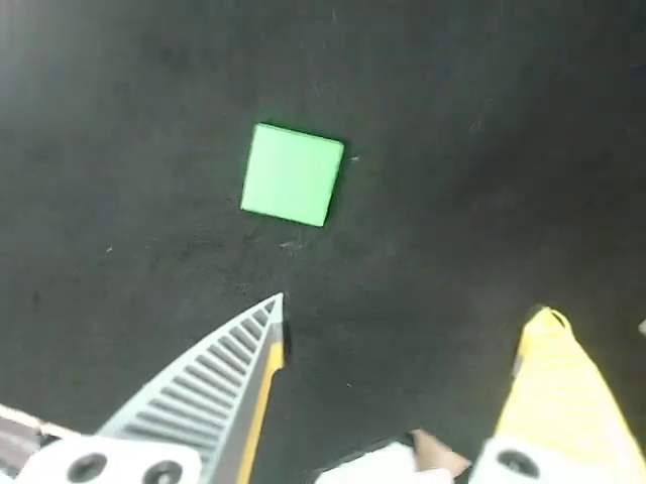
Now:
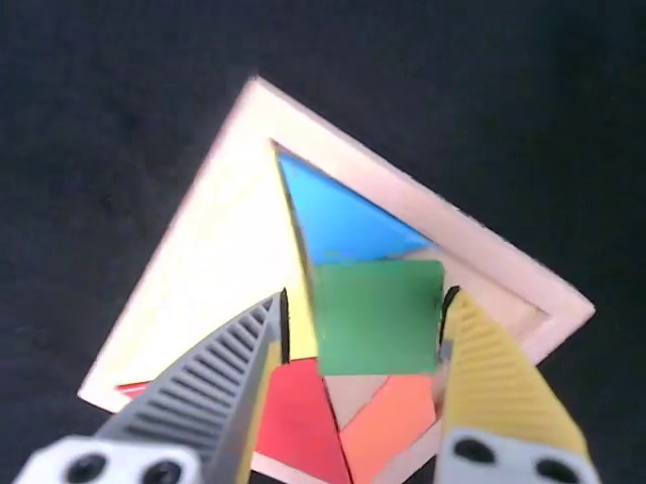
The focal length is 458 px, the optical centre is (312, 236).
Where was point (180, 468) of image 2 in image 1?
on the gripper
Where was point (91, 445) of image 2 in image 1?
on the gripper
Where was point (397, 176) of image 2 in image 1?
out of view
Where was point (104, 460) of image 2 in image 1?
on the gripper
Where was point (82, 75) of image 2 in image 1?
out of view
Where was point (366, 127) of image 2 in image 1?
out of view
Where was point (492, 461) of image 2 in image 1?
on the gripper
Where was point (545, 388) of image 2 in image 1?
on the gripper
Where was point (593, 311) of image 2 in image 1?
out of view
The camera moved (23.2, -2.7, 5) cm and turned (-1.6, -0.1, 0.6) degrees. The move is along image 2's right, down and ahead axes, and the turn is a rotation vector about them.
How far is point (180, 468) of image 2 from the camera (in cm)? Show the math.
Match in image 1: it moves with the camera, so can't triangulate
Depth ≈ 7.1 cm
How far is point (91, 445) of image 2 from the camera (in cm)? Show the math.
Match in image 1: it moves with the camera, so can't triangulate
Depth ≈ 7.3 cm
